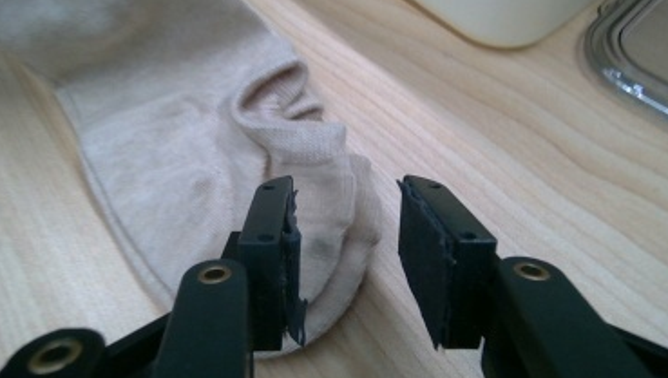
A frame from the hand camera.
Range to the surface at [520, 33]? 16.3 cm
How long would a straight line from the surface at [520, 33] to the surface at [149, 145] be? 15.1 cm
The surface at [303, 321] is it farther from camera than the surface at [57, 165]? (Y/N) N
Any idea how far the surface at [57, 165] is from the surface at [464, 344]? 14.8 cm
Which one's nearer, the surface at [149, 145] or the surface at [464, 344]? the surface at [464, 344]
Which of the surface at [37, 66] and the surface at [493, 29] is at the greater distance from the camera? the surface at [493, 29]
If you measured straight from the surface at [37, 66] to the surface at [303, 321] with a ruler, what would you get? 13.1 cm
